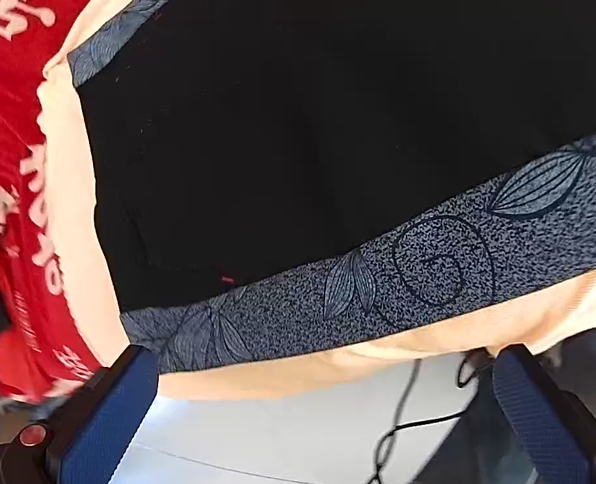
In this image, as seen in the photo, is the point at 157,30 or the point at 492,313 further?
the point at 157,30

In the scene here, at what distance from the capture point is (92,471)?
7.2cm

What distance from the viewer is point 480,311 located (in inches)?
8.31

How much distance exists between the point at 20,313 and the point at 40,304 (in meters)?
0.397

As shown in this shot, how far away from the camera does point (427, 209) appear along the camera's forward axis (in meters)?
0.191

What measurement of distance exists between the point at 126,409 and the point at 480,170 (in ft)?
0.551

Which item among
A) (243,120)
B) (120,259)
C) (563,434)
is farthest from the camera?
(120,259)

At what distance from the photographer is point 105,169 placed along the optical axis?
36.6 cm

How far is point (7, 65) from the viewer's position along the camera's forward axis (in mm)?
465

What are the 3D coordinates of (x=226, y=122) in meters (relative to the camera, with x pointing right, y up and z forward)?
(-0.052, 0.085, 0.275)

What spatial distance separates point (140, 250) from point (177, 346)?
91 millimetres

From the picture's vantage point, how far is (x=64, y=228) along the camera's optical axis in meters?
0.549

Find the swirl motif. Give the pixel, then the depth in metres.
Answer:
(438,272), 0.198 metres

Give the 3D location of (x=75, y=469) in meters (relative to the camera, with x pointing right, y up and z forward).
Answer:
(-0.048, -0.048, 0.065)

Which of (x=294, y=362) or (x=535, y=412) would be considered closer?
(x=535, y=412)

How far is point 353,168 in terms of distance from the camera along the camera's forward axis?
21.5cm

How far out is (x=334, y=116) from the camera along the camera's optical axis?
216 mm

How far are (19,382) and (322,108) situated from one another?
1514 mm
